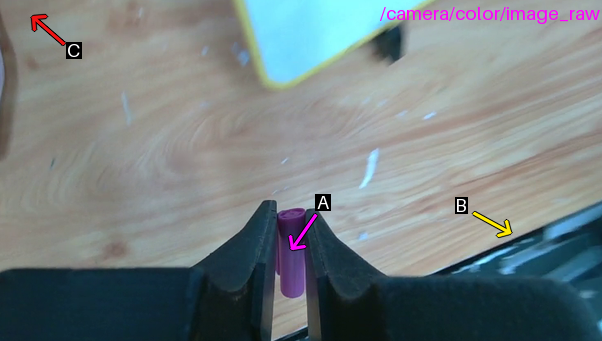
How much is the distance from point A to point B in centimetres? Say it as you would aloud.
Twenty-eight centimetres.
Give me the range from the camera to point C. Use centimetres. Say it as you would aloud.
Twenty-three centimetres.
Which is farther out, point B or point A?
Point B.
